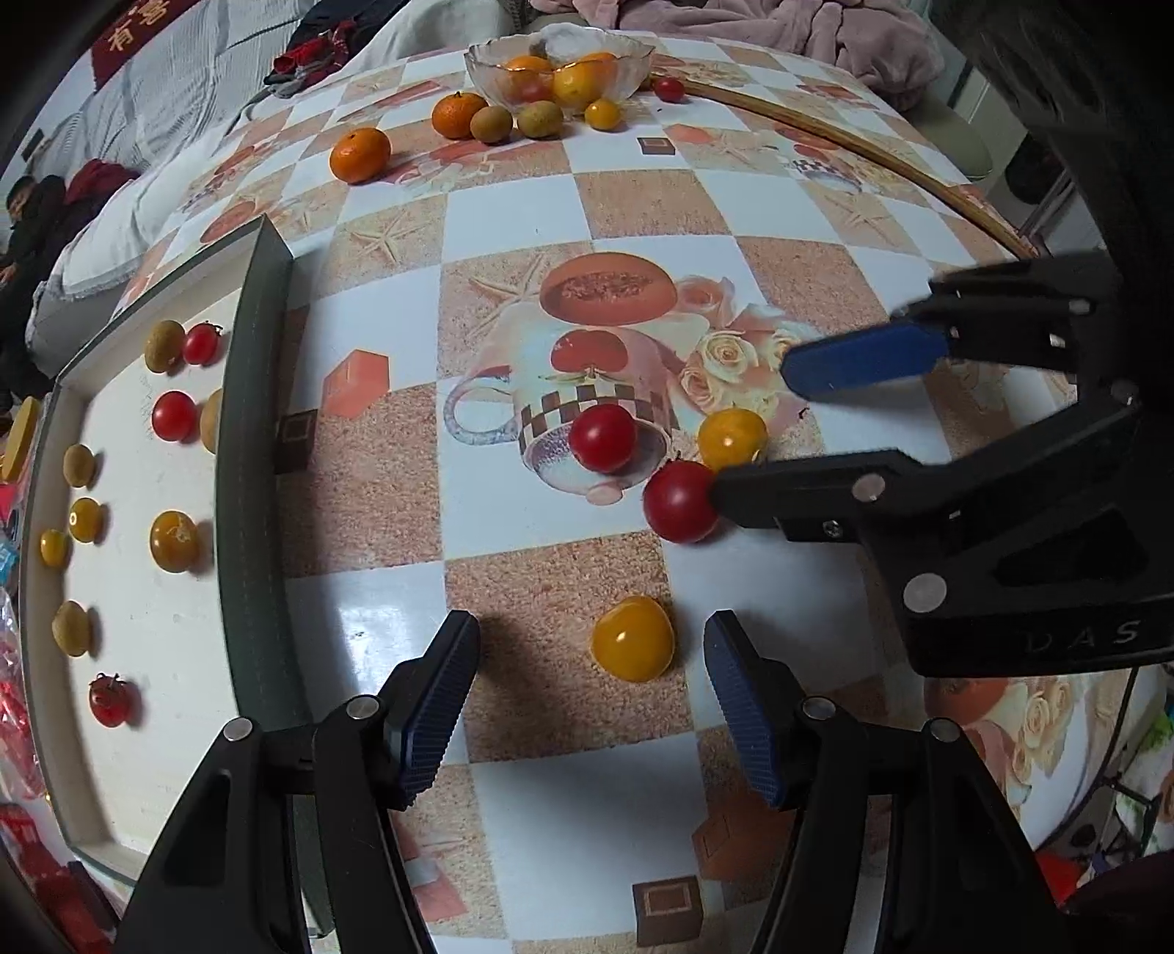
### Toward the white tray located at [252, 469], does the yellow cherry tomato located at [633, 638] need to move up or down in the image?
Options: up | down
up

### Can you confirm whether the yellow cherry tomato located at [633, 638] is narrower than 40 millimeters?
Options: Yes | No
Yes

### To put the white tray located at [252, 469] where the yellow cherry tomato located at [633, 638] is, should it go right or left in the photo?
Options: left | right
right

